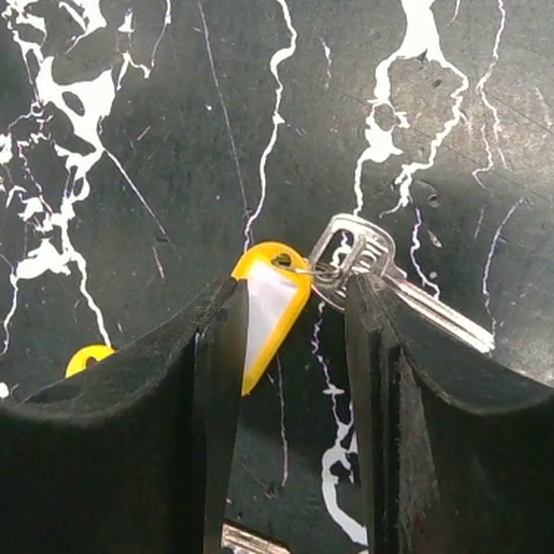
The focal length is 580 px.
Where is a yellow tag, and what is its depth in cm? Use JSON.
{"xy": [280, 290], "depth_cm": 15.7}
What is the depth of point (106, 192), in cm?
17.3
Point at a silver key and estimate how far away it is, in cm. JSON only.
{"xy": [372, 249], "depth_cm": 15.5}
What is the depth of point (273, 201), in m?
0.161
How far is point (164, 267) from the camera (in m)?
0.169
